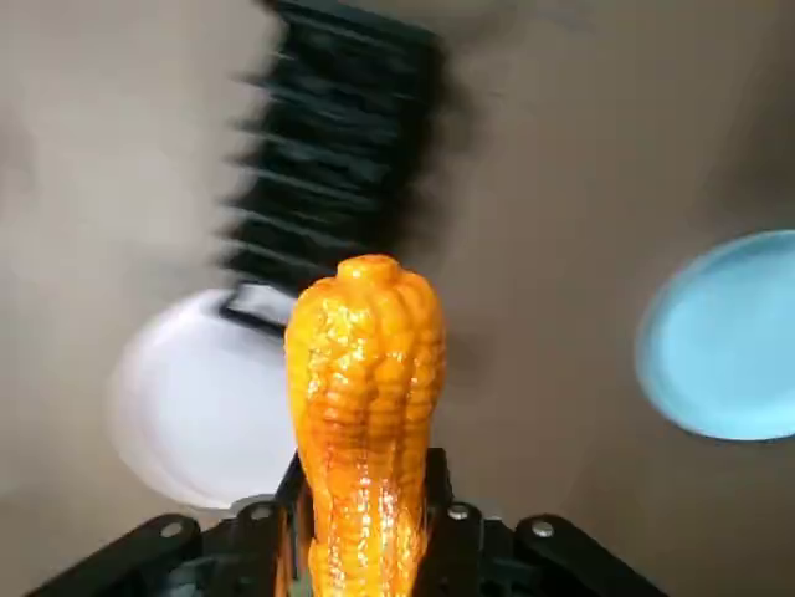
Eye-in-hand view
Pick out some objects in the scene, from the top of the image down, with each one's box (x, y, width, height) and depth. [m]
- black dish rack: [220, 0, 223, 295], 0.334 m
- blue plate: [636, 230, 159, 210], 0.394 m
- white plate: [109, 290, 187, 219], 0.354 m

